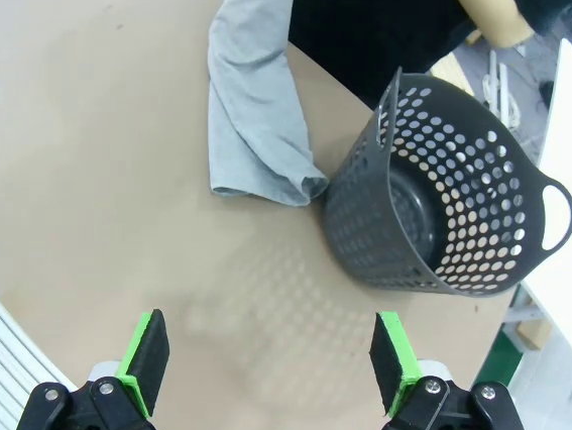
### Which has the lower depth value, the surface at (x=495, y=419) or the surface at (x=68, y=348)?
surface at (x=495, y=419)

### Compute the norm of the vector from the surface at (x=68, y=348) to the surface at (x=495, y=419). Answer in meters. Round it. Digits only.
0.44

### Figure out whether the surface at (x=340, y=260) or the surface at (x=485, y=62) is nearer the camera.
surface at (x=340, y=260)

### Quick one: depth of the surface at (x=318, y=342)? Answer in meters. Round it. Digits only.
0.45

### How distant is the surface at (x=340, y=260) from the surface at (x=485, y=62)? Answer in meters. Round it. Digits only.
2.28

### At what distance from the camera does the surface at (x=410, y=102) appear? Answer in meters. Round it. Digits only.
0.39

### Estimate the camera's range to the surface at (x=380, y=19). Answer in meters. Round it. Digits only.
0.48

